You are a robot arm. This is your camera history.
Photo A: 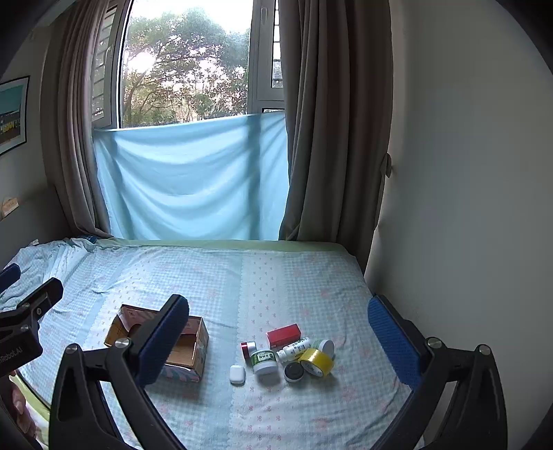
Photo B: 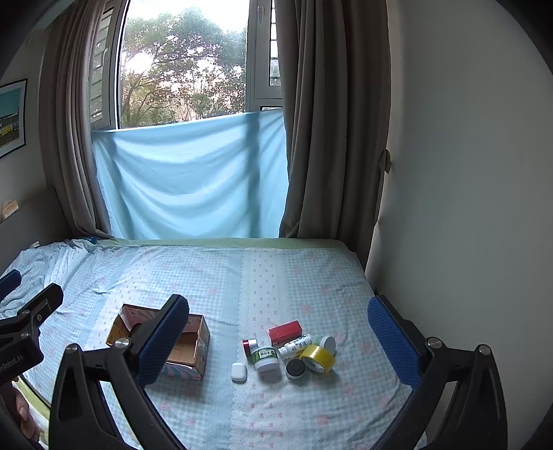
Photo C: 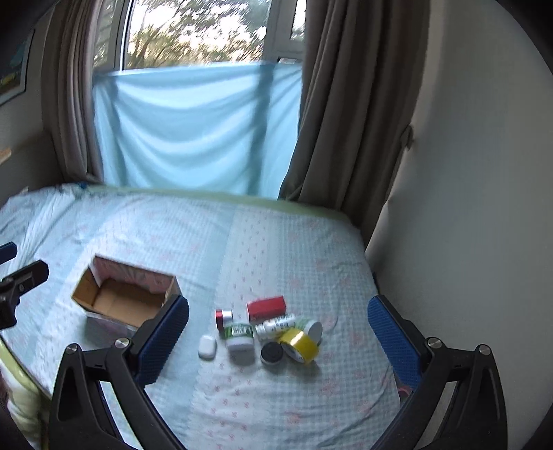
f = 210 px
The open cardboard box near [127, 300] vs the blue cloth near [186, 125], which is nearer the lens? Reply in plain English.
Looking at the open cardboard box near [127, 300] and the blue cloth near [186, 125], what sits nearer the lens is the open cardboard box.

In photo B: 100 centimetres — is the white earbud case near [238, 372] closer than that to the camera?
yep

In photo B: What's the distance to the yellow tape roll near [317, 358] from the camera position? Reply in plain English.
Relative to the camera, the yellow tape roll near [317, 358] sits at a depth of 46.1 centimetres.

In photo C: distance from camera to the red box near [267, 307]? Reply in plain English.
The range from the camera to the red box near [267, 307] is 52.1 centimetres.

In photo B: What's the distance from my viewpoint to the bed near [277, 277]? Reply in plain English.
The distance between the lens and the bed near [277, 277] is 82.8 centimetres.

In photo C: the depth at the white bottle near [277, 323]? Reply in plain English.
By my estimate, the white bottle near [277, 323] is 48.3 centimetres from the camera.

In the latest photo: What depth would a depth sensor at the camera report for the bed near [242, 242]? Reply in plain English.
The camera depth at the bed near [242, 242] is 72.2 centimetres.

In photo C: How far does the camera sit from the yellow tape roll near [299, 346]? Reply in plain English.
The yellow tape roll near [299, 346] sits 40.3 centimetres from the camera.

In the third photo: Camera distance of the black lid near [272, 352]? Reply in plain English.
The distance from the camera to the black lid near [272, 352] comes out to 43.2 centimetres.

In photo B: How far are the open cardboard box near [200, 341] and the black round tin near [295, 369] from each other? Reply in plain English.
In the real scene, the open cardboard box near [200, 341] and the black round tin near [295, 369] are separated by 26.3 centimetres, point to point.

